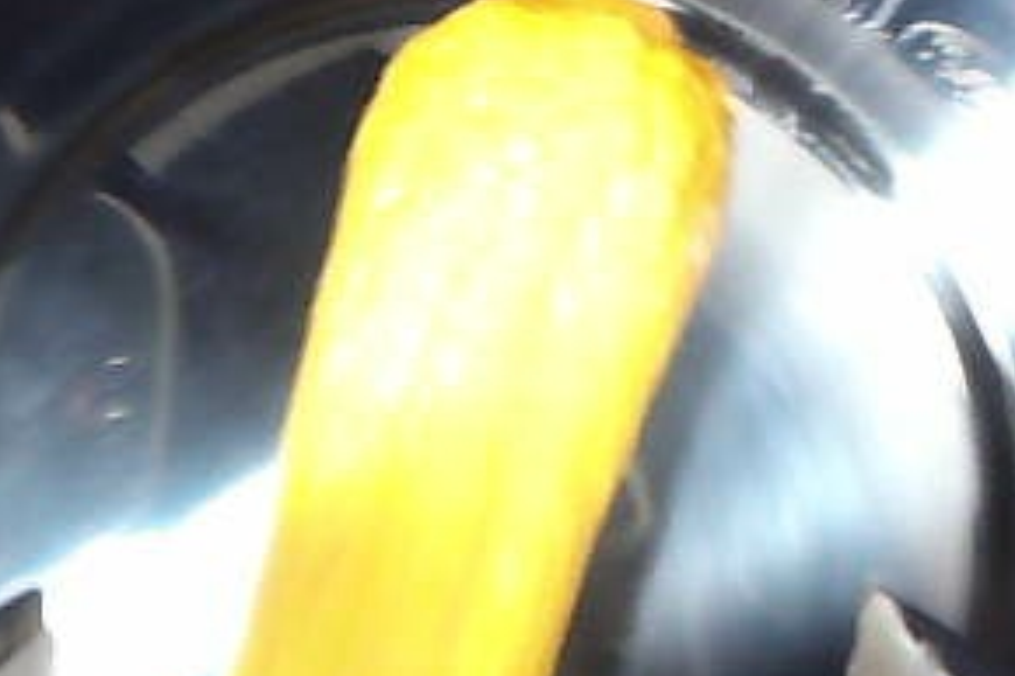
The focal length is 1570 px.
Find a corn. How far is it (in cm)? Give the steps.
Location: (537, 173)
Edge pixels: (269, 552), (563, 631)
Span in pixels = √((563 - 269)² + (631 - 552)²) = 304 px
Actual span ≈ 2.8 cm
Distance = focal length · actual span / span in pixels = 1570 · 2.8 / 304 = 14.5 cm
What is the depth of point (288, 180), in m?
0.201
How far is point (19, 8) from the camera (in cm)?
17.4
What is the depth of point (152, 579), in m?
0.202
